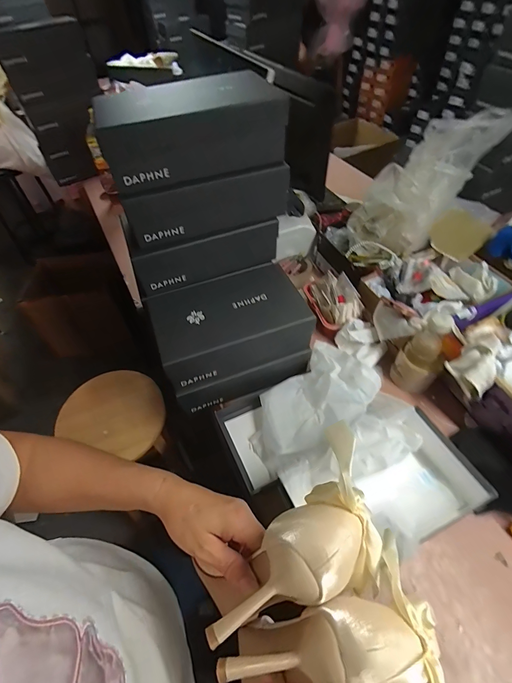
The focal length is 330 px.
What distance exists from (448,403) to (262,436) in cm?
40.8

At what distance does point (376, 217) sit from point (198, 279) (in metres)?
0.483

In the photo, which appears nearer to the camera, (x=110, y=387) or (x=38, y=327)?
(x=110, y=387)

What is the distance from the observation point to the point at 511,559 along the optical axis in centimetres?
54.5

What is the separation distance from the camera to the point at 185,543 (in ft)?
0.954

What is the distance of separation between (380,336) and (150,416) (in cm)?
61.1

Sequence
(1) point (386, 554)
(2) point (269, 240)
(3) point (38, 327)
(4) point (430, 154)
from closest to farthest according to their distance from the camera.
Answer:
1. (1) point (386, 554)
2. (2) point (269, 240)
3. (4) point (430, 154)
4. (3) point (38, 327)

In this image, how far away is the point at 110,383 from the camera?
861 mm

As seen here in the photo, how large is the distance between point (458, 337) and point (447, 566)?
398 millimetres

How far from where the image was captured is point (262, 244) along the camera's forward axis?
691 millimetres

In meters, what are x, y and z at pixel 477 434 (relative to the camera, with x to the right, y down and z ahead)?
(0.415, 0.176, 0.629)

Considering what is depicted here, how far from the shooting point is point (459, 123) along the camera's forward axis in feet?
2.458

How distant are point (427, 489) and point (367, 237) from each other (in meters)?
0.604

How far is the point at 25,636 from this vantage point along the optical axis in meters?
0.193

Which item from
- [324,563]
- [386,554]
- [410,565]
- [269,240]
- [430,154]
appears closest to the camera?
[324,563]

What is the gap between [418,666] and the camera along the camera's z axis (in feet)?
0.694

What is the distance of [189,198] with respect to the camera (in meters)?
0.561

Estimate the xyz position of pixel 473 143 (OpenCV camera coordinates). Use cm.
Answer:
(47.1, -43.1, 75.0)

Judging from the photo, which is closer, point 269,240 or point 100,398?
point 269,240

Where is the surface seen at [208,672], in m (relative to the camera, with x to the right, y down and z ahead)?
(-0.134, 0.929, 0.875)

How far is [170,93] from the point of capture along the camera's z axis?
58.3 centimetres

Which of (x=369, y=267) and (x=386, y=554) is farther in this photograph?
(x=369, y=267)

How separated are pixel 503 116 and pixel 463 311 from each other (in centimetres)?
41.8
